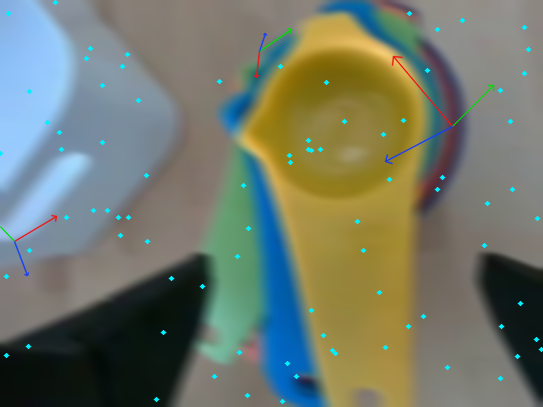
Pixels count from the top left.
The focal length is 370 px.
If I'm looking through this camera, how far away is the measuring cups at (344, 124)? 12.8 centimeters
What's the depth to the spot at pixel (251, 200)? 13.4 centimeters
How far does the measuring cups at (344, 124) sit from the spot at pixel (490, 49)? 9.8 centimeters
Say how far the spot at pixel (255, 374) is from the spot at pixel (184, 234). 8.9 centimeters
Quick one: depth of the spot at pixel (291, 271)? 12.5 centimeters
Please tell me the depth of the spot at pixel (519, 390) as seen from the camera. 15.0 centimeters
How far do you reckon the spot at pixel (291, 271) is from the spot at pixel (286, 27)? 14.7 centimeters
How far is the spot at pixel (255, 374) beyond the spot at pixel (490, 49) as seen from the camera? 3.6 centimeters
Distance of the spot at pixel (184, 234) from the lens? 22.3 centimeters
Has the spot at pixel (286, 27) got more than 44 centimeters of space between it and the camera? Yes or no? No
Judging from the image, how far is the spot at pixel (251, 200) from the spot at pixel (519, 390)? 14.5 centimeters
